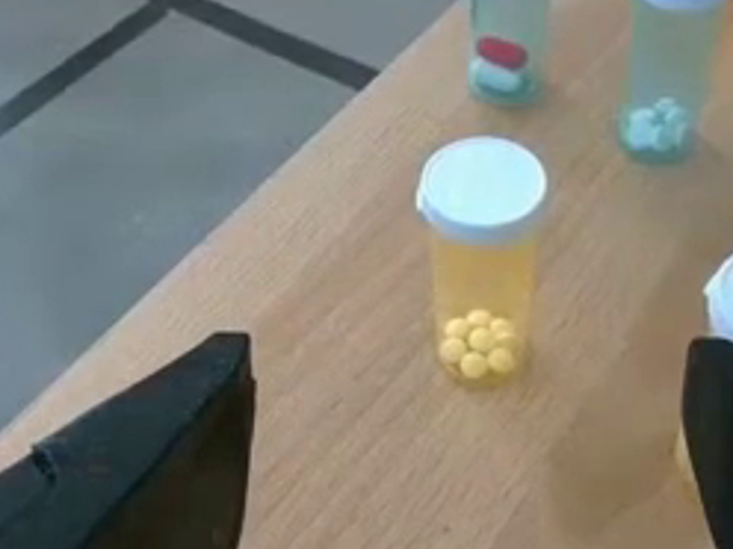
Question: What's the depth to pixel (376, 42)?
Answer: Roughly 191.1 centimeters.

Question: which one closer to camera, pixel (302, 187) or pixel (471, 420)?
Answer: pixel (471, 420)

Question: what depth is pixel (131, 163) at
Answer: Roughly 173.4 centimeters.

Question: What distance separates pixel (450, 482) from the camera?
Answer: The depth is 22.3 centimeters.

